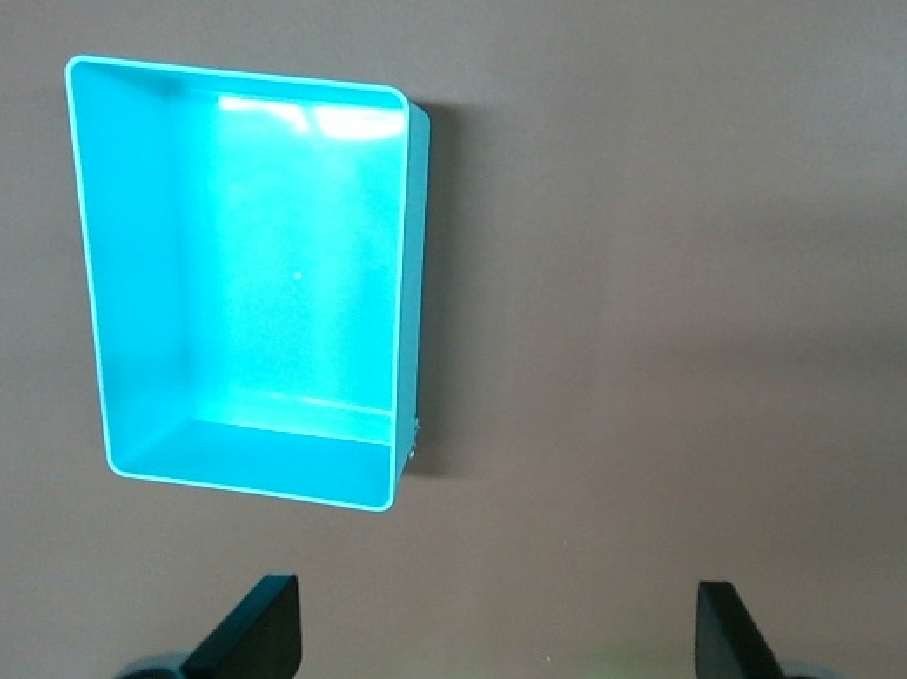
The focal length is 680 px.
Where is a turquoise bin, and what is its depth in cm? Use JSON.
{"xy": [251, 204], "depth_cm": 58.0}
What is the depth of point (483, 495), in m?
0.65
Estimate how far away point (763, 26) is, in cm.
50.9
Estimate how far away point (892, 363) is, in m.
0.58
